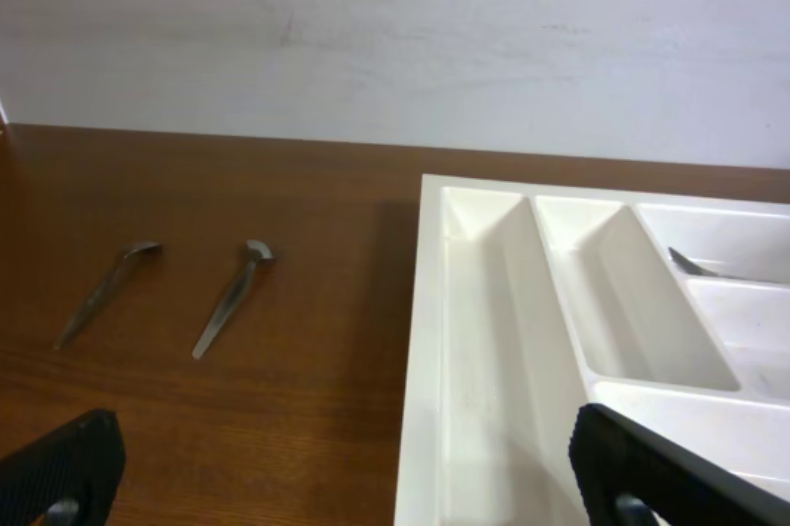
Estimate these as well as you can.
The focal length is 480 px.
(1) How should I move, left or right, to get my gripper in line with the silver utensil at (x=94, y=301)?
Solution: left
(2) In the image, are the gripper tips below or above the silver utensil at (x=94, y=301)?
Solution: below
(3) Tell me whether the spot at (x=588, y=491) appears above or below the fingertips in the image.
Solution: below
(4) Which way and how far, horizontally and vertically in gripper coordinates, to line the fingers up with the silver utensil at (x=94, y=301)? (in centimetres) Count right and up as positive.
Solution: [-19.6, -11.2]
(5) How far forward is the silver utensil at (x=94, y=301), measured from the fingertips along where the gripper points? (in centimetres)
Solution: 24.0
